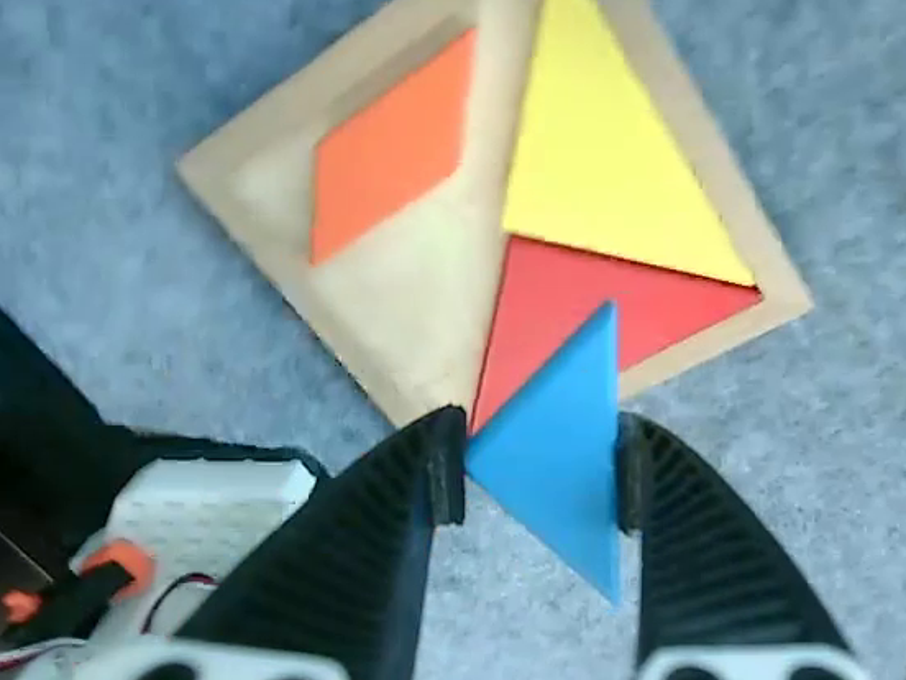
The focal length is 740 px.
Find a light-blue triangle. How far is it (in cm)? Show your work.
Position in the image: (552, 467)
Edges: (466, 455), (617, 454)
Apparent size = √((617 - 466)² + (455 - 454)²) = 151 px
Physical size ≈ 2.4 cm
Distance from the camera = focal length · physical size / apparent size = 740 · 2.4 / 151 = 11.8 cm
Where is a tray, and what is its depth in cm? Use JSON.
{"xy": [242, 171], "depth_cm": 20.3}
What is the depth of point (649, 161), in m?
0.201
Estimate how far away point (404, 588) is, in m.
0.092
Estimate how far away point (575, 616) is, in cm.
28.0
